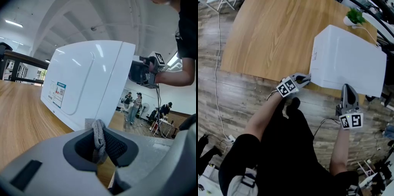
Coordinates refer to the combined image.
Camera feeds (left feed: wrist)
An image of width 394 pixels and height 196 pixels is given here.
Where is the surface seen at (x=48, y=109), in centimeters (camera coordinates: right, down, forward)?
(-19.5, 4.4, 18.6)

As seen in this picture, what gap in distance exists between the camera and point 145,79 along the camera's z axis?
192 mm

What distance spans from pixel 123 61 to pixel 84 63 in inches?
3.34

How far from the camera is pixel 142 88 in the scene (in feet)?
15.04

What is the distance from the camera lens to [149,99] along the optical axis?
4249 mm

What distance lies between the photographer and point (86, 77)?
0.387 ft

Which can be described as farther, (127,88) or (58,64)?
(127,88)

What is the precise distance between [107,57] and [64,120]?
7.31 inches

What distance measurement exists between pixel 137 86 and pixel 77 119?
609.9 cm

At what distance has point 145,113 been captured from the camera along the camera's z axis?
14.126 feet

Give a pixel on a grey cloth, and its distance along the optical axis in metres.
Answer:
(99,134), 0.088 metres

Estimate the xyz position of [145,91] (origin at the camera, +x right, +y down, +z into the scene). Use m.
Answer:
(4.499, -0.634, 4.458)

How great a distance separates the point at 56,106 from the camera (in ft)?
0.50

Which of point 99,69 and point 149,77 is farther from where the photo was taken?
point 149,77

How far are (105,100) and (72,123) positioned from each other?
10.0 cm

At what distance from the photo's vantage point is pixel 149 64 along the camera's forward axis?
16.2cm

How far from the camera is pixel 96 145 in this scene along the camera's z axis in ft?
0.26

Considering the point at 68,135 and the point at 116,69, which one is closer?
the point at 68,135
